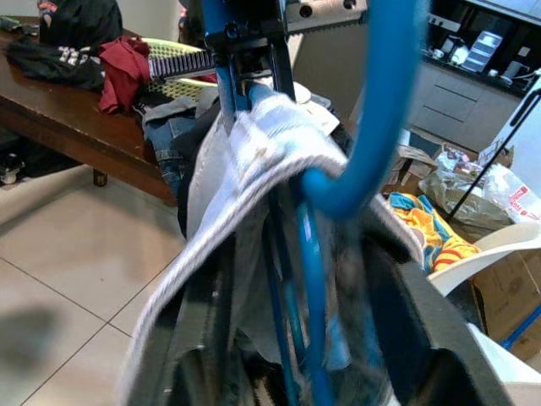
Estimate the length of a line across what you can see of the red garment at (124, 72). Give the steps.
Real size ≈ 13.8 cm
Endpoints: (124, 37), (124, 108)
Apparent size = 108 − 37 = 71 px
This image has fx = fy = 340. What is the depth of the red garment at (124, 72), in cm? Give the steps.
Depth = focal length × real size ÷ apparent size = 340 × 13.8 ÷ 71 = 66.1 cm
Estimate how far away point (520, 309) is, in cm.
113.5
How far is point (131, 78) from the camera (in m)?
0.604
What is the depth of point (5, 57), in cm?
68.0
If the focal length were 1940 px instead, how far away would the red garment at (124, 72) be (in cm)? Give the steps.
Depth = focal length × real size ÷ apparent size = 1940 × 13.8 ÷ 71 = 377.1 cm
